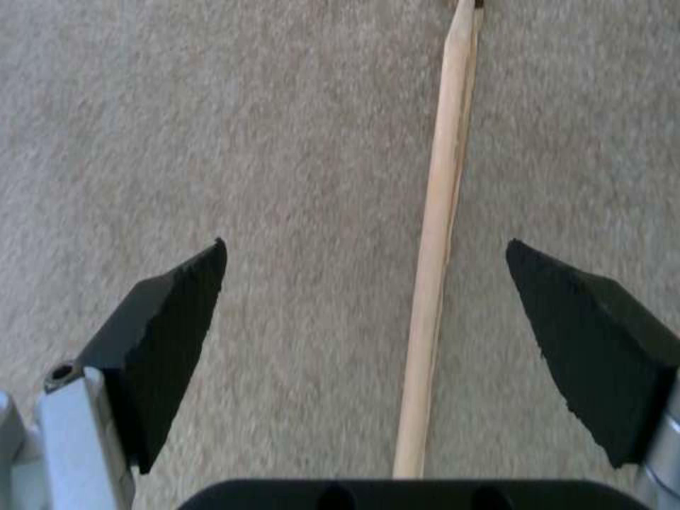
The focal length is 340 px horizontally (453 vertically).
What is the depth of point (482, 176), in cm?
19.6
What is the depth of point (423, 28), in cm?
20.7
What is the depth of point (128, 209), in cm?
26.5
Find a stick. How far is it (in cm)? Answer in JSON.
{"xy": [457, 83], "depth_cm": 19.5}
